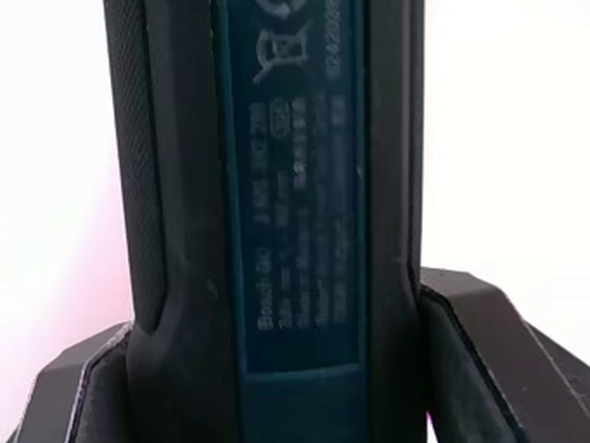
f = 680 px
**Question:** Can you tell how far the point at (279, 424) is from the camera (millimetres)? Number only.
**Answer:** 72

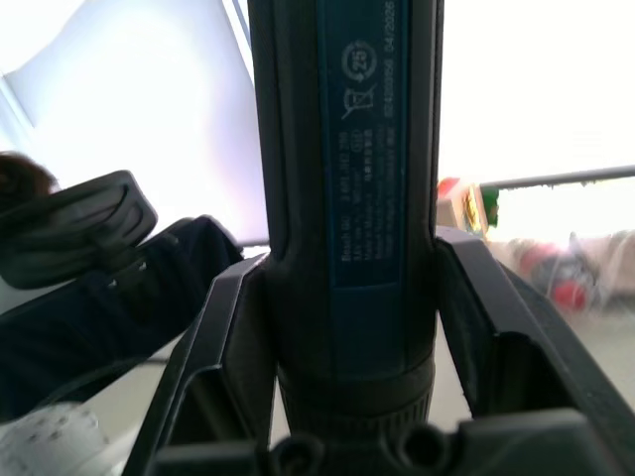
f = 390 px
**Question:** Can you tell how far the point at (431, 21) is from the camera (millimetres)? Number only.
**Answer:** 63

